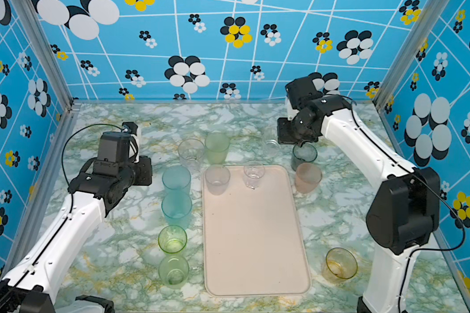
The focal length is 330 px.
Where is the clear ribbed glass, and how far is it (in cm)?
(252, 171), 99.5 cm
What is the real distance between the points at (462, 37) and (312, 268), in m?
0.738
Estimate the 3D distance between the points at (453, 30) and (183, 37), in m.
0.778
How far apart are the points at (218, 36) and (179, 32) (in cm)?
12.7
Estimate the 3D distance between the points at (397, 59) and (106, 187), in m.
1.045
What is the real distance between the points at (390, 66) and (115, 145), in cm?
99.6
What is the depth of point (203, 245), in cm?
87.7
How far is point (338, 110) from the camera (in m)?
0.646
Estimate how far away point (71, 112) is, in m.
1.237
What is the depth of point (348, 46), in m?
1.094
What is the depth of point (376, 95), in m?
1.233
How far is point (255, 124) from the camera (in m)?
1.163
